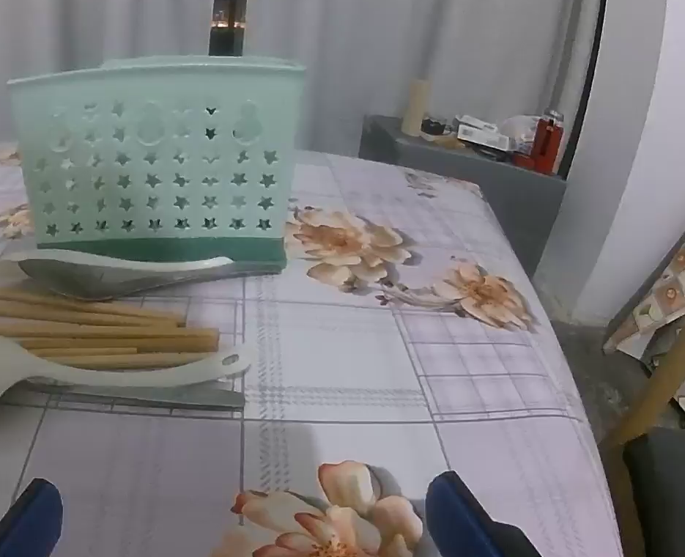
I'm trying to tell which is farther from the camera, the flat metal utensil at column 165, row 396 or pixel column 544, row 207.
Pixel column 544, row 207

Estimate the camera's range to the wooden chopsticks at column 41, row 328. Report lengths in metres.
Approx. 0.22 meters

Determine the distance from the wooden chopsticks at column 41, row 328 to the flat metal utensil at column 165, row 396. Report lengths in metres.
Approx. 0.10 meters

The table at column 393, row 387 — depth? Report lengths in metres.
Approx. 0.25 meters

Let me know the depth of the metal spoon at column 78, row 281. Report lengths in metres.
Approx. 0.24 meters

Next: the green holder at column 158, row 160 or pixel column 165, row 31, which is closer to the camera?
The green holder at column 158, row 160

Can you tell how far pixel column 445, row 92 is from the camera? Report lengths in metres.
Approx. 1.37 meters

What's the camera's distance to pixel column 569, row 354? Report lengths in metres.
Approx. 1.24 meters

